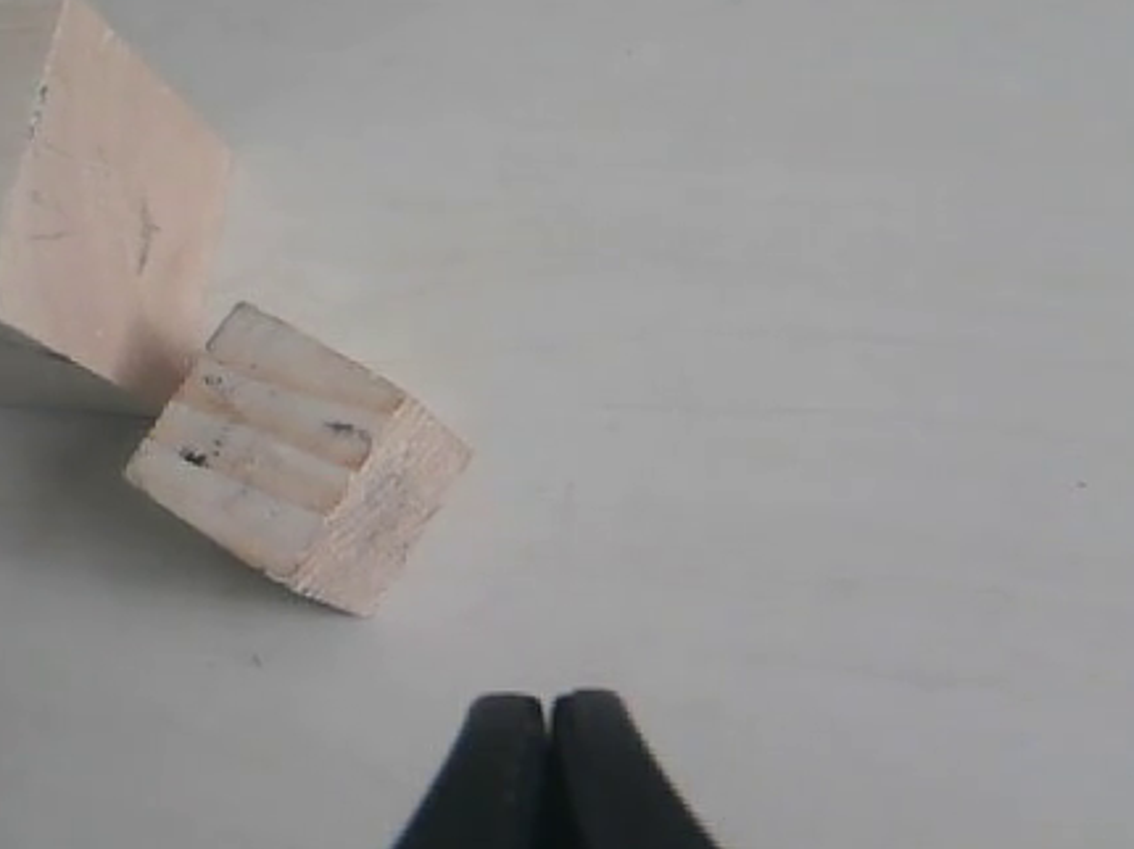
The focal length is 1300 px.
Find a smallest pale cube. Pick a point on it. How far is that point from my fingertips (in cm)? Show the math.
Where the fingertips would meet: pixel (548, 794), depth ≈ 12.0 cm
Smallest pale cube: pixel (286, 452), depth ≈ 28.5 cm
Forward = object depth - fingertip depth = 28.5 - 12.0 = 16.5 cm
Right of the fingertips ≈ -5.5 cm
Down from the fingertips ≈ -2.9 cm
Straight-line distance = sqrt(forward^2 + right^2 + down^2) = sqrt(16.5^2 + (-5.5)^2 + (-2.9)^2) = 17.6 cm
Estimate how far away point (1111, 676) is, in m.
0.28
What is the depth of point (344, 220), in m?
0.36
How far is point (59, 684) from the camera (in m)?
0.34
